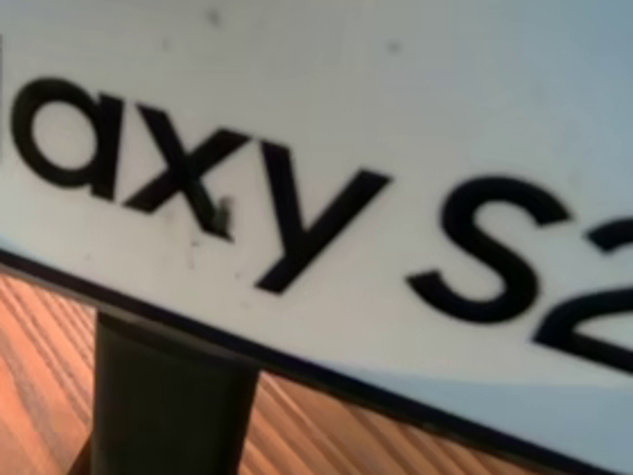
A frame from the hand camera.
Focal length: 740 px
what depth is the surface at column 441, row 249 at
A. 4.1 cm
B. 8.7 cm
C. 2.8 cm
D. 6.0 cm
A
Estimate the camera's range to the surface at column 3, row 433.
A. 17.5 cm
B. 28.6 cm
B
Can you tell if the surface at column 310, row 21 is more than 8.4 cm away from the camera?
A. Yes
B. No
B
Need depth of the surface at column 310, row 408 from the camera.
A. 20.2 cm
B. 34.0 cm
A
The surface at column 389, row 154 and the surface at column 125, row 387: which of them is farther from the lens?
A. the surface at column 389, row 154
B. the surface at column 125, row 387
B
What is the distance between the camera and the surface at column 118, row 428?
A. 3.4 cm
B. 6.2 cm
B
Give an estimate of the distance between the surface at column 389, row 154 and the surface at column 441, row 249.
0.6 cm.
